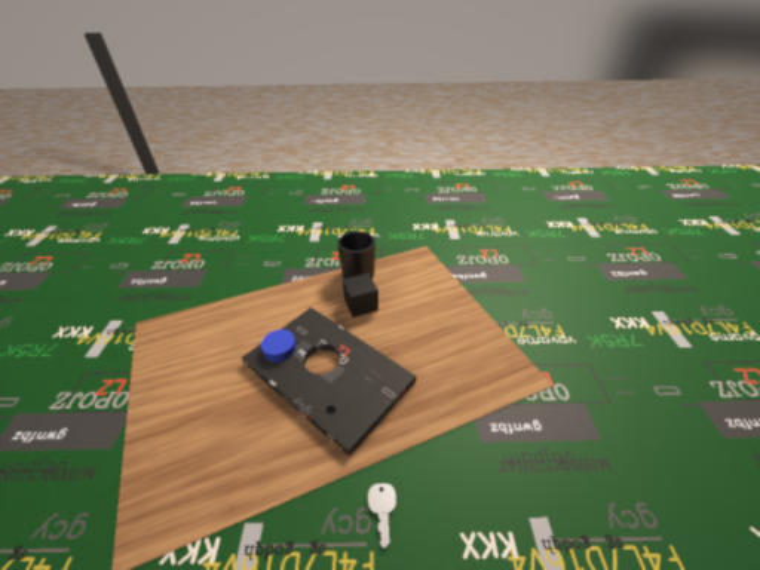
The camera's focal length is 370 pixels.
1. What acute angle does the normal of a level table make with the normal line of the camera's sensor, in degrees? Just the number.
49
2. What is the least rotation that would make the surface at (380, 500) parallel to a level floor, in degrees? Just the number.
0
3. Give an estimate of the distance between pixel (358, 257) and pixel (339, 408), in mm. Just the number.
183
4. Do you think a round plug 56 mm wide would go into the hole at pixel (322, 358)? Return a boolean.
false
